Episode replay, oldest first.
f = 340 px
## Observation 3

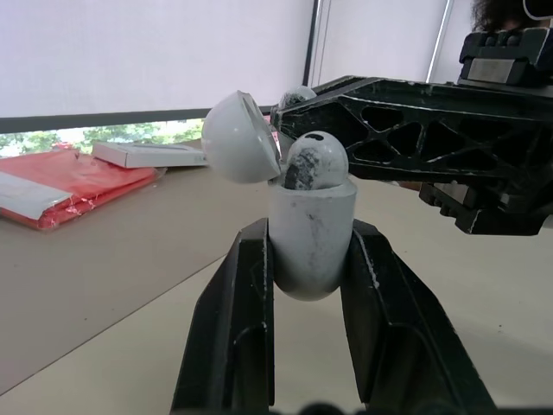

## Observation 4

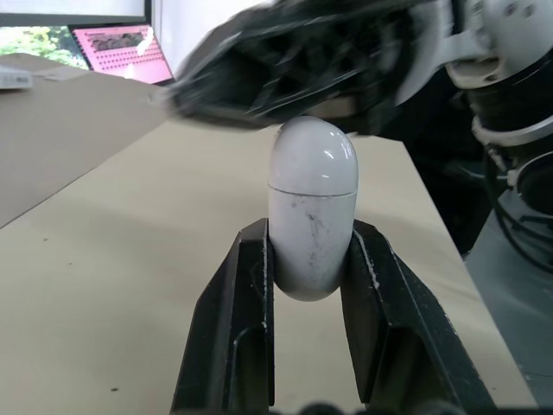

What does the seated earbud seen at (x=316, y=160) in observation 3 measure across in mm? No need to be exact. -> Measured across, the seated earbud seen at (x=316, y=160) in observation 3 comes to 13 millimetres.
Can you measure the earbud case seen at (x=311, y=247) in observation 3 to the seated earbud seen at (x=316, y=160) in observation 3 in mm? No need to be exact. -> In the real scene, the earbud case seen at (x=311, y=247) in observation 3 and the seated earbud seen at (x=316, y=160) in observation 3 are separated by 19 millimetres, point to point.
